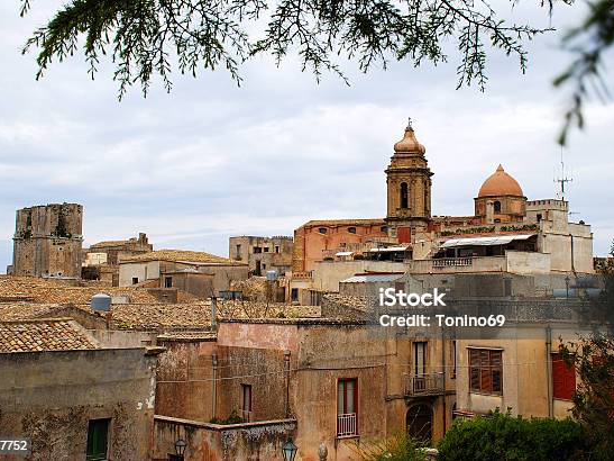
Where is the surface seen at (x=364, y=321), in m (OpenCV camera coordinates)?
(1.61, 2.54, 21.47)

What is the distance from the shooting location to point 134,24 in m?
5.42

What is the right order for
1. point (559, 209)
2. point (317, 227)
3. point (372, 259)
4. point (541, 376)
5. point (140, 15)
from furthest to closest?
point (317, 227)
point (372, 259)
point (559, 209)
point (541, 376)
point (140, 15)

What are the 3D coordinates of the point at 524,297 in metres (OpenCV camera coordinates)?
(5.90, 1.81, 20.71)

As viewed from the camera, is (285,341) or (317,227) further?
(317,227)

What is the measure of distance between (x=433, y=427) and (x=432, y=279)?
655 centimetres

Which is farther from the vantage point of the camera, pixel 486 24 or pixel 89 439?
pixel 89 439

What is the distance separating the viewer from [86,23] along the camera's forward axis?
5096 mm

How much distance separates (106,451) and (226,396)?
7.94 m

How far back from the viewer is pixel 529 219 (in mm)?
46706

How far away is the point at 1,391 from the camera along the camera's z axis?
1274 cm

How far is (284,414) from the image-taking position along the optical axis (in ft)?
64.7

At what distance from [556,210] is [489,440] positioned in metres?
24.6

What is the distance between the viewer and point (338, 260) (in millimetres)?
50070

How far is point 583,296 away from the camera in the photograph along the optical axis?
18.0 metres

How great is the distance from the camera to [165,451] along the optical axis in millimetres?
18784

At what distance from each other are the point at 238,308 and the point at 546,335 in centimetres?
1250

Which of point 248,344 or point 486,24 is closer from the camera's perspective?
point 486,24

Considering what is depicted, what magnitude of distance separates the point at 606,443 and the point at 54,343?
415 inches

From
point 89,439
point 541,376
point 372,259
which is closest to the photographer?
point 89,439

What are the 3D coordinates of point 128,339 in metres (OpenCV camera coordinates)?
(-4.48, 2.72, 19.14)

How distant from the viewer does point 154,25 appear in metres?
5.58

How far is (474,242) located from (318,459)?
21231mm
